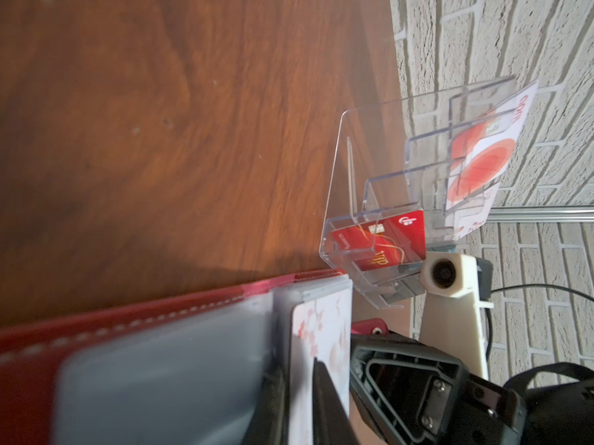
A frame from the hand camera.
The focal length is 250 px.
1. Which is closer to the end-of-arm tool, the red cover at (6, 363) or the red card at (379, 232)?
The red cover.
